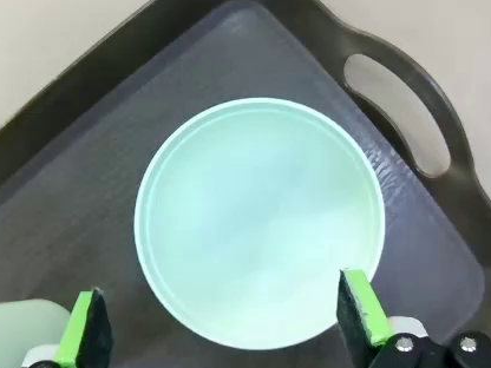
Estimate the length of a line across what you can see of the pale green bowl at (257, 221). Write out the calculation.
Actual size ≈ 11.4 cm
Opposite edges: (178, 320), (336, 124)
Size in pixels = √((336 - 178)² + (320 - 124)²) = 252 px
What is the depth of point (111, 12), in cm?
28.6
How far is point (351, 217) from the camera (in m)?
0.190
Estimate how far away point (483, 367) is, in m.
0.071
